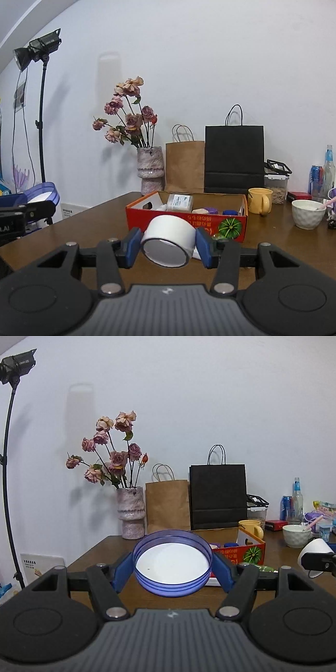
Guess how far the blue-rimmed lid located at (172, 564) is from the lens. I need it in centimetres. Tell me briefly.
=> Roughly 14.7 cm from the viewpoint.
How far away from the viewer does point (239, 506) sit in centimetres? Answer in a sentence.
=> The depth is 83.7 cm.
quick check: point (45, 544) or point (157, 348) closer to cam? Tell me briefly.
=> Should be point (157, 348).
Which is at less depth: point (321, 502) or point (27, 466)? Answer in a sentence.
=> I'd say point (321, 502).
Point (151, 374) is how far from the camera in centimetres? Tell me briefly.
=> Close to 91.4 cm.
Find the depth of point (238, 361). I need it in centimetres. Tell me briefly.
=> 86.6 cm, roughly.
